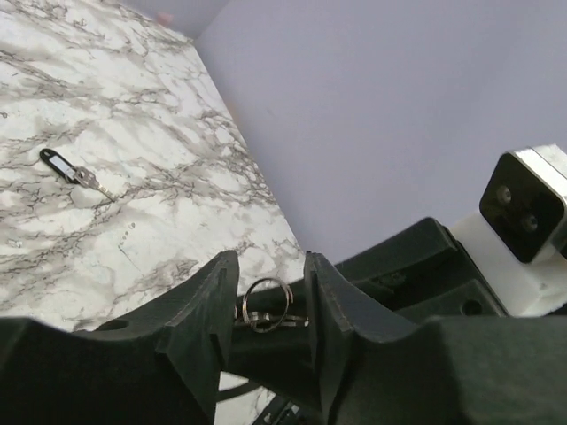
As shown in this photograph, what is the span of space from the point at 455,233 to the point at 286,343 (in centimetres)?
10.8

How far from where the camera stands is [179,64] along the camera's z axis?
27.30 inches

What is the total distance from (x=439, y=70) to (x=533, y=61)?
0.456 ft

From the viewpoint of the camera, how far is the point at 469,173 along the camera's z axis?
0.61 metres

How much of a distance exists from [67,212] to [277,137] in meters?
0.48

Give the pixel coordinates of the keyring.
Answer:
(264, 304)

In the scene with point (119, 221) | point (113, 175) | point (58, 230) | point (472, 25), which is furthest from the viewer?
point (472, 25)

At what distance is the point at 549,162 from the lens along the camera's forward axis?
0.15 m

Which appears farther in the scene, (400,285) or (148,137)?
(148,137)

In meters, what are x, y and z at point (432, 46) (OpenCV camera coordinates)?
(0.261, -0.304, 0.614)

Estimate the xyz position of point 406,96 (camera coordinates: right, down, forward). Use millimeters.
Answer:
(222, -222, 641)

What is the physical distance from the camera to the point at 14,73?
38.3cm

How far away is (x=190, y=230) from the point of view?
1.595 feet

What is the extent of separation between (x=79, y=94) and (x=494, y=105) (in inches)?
25.04

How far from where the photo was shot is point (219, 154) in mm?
650

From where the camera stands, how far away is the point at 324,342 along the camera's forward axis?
0.09 metres

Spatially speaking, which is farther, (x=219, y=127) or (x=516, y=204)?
(x=219, y=127)

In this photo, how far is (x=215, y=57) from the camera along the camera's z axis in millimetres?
801
